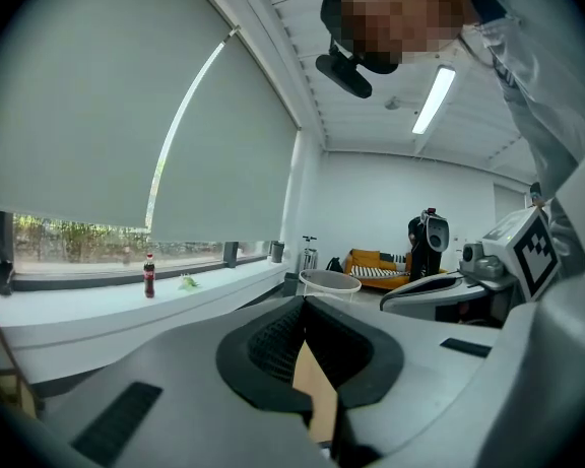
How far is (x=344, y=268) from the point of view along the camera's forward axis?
2.508 meters

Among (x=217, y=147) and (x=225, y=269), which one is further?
(x=225, y=269)

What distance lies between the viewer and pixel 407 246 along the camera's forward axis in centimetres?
249.9

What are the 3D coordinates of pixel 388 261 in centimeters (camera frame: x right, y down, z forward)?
(179.4, 54.2, 256.4)

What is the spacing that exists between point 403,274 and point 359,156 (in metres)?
2.486

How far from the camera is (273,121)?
60.46 inches

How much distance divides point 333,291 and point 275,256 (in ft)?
3.509

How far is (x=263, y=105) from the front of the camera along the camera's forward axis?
51.03 inches

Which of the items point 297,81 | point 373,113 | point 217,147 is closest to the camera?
point 217,147

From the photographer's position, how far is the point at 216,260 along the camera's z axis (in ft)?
4.633

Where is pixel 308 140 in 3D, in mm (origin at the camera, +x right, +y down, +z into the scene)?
(244, -1515, 2206)

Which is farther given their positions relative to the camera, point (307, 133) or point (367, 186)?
point (367, 186)

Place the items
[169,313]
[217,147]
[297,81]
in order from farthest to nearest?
[297,81]
[217,147]
[169,313]

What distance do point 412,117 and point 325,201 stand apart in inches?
86.38

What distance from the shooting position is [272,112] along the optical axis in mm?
1467

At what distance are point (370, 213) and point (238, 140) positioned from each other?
2.597 metres

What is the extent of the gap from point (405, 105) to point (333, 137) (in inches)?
61.52

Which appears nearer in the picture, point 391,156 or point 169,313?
point 169,313

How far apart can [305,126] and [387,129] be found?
4.872ft

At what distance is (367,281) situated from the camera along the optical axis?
7.573 feet

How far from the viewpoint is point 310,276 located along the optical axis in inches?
62.75

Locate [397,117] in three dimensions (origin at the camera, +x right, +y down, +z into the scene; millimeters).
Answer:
(1659, -1840, 1711)

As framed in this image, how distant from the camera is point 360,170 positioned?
2.823 m
